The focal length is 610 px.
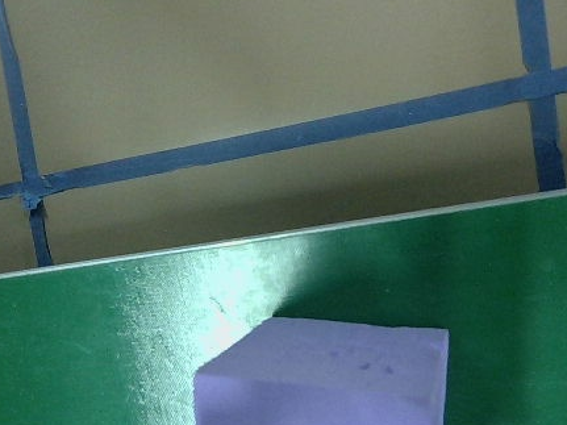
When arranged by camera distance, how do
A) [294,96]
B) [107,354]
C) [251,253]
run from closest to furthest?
[251,253] < [107,354] < [294,96]

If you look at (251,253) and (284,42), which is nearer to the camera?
(251,253)

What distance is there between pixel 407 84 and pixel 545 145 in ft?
0.20

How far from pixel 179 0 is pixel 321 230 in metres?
0.15

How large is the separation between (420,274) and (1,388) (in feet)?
0.58

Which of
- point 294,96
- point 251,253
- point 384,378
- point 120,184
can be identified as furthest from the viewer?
point 120,184

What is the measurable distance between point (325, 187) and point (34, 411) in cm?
15.2

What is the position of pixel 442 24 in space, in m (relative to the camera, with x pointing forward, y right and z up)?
(0.251, 0.065, 0.077)

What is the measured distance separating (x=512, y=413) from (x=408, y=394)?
0.06 metres

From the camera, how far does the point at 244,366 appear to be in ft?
0.54

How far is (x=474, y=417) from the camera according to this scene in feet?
0.62

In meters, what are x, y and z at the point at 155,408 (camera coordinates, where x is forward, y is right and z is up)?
(0.226, -0.048, -0.073)

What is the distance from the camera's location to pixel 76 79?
0.31m

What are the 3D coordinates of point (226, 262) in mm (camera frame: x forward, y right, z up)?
(211, -20, -17)

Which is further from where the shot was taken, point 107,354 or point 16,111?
point 16,111

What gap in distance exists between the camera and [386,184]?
26.2 cm

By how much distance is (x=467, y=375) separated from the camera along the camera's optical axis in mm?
188

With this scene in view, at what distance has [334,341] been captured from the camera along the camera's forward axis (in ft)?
0.60

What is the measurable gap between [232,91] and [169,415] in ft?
0.47

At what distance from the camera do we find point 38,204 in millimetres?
318

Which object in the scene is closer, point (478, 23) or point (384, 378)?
point (384, 378)

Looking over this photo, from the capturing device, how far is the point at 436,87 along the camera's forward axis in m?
0.25

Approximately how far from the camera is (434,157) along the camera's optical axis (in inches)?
10.02
